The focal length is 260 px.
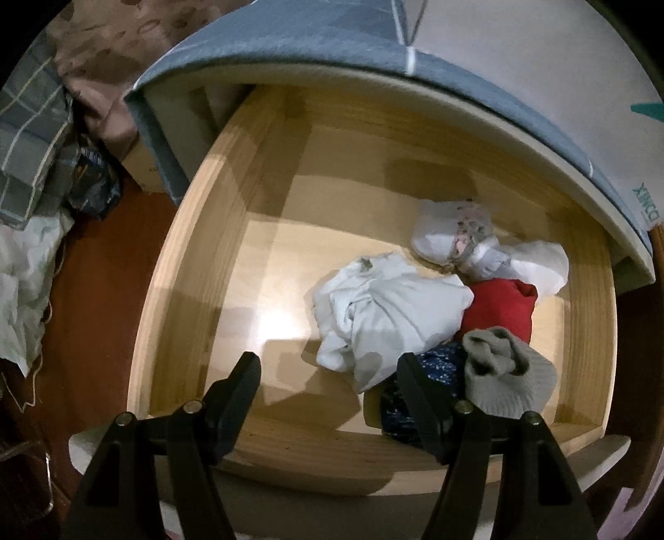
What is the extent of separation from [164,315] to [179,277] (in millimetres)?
22

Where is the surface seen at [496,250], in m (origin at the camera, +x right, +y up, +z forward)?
(0.143, 0.030, 0.182)

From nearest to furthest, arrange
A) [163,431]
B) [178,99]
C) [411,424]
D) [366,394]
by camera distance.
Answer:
[163,431] → [178,99] → [411,424] → [366,394]

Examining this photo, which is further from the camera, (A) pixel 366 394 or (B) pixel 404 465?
(A) pixel 366 394

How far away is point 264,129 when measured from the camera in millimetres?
185

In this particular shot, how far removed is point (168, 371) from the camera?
11.8 cm

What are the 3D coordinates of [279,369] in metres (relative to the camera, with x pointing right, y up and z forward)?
(-0.036, -0.062, 0.179)

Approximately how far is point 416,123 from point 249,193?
17.9 centimetres

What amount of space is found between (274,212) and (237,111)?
93mm

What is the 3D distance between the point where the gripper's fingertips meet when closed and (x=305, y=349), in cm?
5.9

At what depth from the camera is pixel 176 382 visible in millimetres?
128

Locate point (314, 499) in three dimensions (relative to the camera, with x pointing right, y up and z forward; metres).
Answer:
(-0.006, -0.099, 0.087)

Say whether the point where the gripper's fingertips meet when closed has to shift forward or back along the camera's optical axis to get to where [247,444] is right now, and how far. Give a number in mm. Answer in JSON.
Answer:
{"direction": "back", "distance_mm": 21}

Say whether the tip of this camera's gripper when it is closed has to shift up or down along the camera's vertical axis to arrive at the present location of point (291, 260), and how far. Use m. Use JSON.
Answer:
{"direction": "up", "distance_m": 0.054}

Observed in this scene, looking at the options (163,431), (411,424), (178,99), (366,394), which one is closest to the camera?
(163,431)

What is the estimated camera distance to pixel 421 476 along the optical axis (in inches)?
3.87

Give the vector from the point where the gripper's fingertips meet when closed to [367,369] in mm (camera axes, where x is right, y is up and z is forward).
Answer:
(24, -17, 18)

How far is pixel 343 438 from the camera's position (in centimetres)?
15.5

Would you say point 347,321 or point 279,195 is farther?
point 279,195

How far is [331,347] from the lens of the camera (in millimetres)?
158

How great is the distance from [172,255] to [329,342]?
10.7 cm

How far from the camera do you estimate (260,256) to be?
19.9 cm

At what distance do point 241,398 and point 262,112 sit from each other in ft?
0.66

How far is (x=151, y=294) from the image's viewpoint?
109 millimetres

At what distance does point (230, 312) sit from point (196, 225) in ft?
0.27

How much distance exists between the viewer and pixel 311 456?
0.368 feet

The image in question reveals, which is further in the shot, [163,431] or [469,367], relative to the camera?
[469,367]
